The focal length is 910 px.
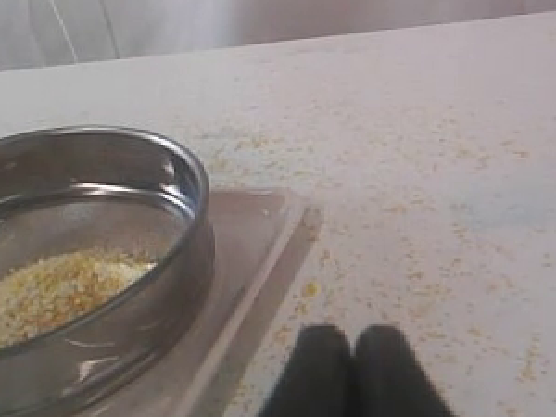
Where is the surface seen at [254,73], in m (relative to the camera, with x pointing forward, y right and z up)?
(0.706, -0.018, 0.105)

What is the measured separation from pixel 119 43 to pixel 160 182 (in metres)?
0.40

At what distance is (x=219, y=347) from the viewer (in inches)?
16.75

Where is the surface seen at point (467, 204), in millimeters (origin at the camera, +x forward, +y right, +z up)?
(486, 102, 2)

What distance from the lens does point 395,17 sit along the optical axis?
2.621 feet

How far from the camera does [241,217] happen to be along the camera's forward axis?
0.52m

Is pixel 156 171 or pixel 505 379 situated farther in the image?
pixel 156 171

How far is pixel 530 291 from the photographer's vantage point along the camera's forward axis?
41.3cm

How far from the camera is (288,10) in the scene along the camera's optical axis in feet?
2.69

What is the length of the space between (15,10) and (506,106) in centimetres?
53.2

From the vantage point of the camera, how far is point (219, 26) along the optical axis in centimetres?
84.6

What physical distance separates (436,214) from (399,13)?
0.36 m

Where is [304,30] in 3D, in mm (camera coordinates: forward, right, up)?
(825, 24, 162)

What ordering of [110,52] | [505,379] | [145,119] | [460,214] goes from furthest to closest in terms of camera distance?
[110,52]
[145,119]
[460,214]
[505,379]

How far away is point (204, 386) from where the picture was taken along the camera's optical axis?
1.326 ft

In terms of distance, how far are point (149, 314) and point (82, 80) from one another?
409 millimetres

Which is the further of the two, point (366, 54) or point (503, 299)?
point (366, 54)

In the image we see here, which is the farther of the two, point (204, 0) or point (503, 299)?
point (204, 0)

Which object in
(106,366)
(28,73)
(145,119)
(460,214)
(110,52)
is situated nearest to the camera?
(106,366)

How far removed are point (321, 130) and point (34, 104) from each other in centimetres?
26.9

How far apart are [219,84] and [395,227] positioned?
0.876ft

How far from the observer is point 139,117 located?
67.7cm

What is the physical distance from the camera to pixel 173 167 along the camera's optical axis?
51.4cm
